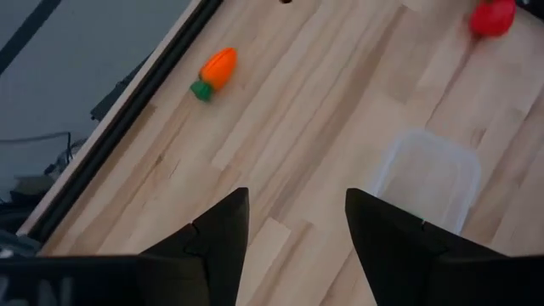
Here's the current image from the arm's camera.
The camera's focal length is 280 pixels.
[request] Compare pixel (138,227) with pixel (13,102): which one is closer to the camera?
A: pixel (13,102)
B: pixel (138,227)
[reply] B: pixel (138,227)
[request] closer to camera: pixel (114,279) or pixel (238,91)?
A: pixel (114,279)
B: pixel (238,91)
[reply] A: pixel (114,279)
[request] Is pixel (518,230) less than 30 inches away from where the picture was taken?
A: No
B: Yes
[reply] B: Yes
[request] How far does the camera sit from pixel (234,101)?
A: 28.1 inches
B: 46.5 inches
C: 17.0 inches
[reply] C: 17.0 inches
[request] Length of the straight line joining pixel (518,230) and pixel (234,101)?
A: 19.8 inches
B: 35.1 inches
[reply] A: 19.8 inches
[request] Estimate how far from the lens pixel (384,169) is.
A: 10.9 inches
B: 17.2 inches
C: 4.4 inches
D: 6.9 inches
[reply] B: 17.2 inches
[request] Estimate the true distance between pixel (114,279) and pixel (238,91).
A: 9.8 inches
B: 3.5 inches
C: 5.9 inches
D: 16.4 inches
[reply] D: 16.4 inches
